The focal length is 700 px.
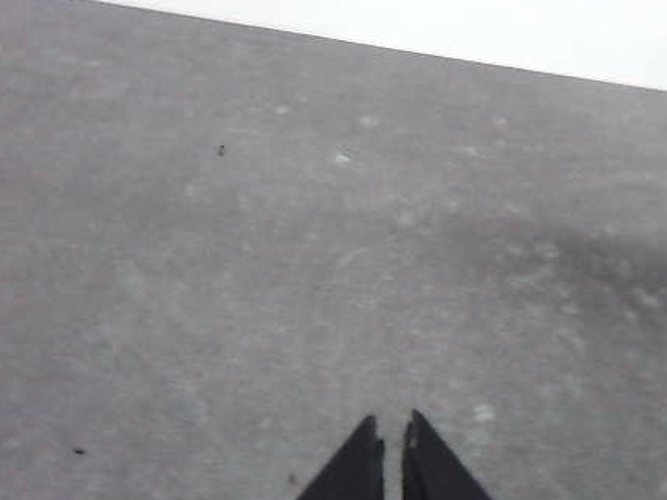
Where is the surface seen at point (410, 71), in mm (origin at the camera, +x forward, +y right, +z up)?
(656, 72, 166)

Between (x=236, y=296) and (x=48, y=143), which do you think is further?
(x=48, y=143)

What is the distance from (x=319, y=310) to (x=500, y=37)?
46.6 cm

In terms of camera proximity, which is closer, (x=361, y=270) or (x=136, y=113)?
(x=361, y=270)

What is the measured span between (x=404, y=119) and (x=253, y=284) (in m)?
0.257

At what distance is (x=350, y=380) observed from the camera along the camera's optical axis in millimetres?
296

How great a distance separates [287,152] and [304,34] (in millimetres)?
272

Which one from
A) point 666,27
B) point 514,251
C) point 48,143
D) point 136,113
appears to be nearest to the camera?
point 514,251

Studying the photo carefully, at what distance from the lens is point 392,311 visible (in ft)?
1.118

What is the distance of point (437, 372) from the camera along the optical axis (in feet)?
1.006

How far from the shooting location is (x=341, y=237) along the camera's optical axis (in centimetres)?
39.2

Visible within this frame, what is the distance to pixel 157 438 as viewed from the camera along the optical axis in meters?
0.261

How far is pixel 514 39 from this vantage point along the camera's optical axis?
69.5 cm

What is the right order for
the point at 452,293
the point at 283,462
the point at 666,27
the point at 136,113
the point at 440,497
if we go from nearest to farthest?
the point at 440,497, the point at 283,462, the point at 452,293, the point at 136,113, the point at 666,27

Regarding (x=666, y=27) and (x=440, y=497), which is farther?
(x=666, y=27)

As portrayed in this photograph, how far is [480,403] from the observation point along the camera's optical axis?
0.293 metres

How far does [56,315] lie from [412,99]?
371 millimetres

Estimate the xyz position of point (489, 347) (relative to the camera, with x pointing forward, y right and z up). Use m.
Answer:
(0.325, 0.073, -0.046)

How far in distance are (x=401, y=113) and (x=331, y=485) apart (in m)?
0.489

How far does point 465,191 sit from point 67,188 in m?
0.240

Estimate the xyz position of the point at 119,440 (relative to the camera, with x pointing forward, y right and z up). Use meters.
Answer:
(0.259, -0.076, -0.068)

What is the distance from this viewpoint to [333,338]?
31.8cm

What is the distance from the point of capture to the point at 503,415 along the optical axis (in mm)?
288
